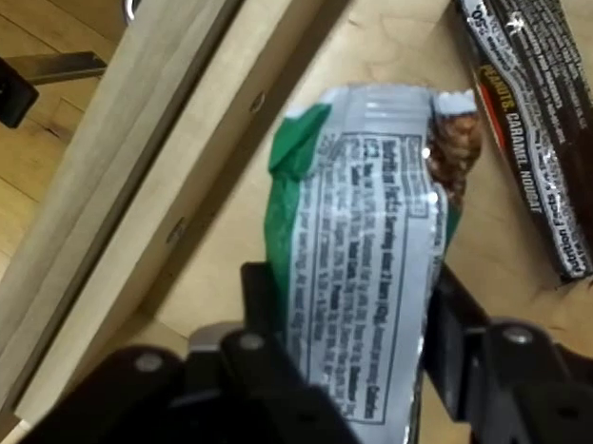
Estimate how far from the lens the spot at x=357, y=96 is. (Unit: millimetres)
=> approximately 164 mm
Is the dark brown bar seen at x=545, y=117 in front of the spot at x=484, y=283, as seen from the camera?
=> yes
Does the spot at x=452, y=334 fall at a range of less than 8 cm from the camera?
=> no
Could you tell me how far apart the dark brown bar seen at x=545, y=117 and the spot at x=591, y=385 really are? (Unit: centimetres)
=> approximately 14.7 cm
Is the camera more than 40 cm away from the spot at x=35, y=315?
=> no
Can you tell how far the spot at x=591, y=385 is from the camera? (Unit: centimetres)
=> approximately 12.7 cm
